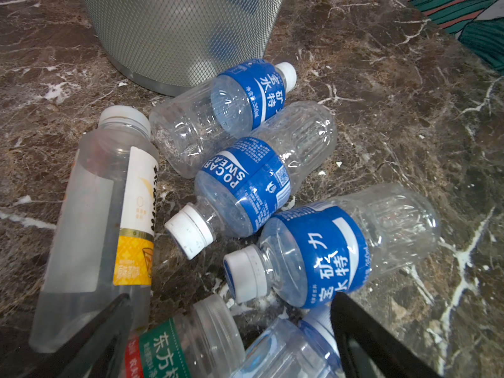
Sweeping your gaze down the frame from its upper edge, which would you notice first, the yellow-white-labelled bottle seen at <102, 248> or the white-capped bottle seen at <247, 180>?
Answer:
the white-capped bottle
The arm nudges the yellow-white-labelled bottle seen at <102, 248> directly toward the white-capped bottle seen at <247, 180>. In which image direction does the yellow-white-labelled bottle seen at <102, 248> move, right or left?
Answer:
right
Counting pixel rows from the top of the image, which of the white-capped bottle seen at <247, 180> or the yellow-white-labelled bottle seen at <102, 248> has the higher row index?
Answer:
the yellow-white-labelled bottle
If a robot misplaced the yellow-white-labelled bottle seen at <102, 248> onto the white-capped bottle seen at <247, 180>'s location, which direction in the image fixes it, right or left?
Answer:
left
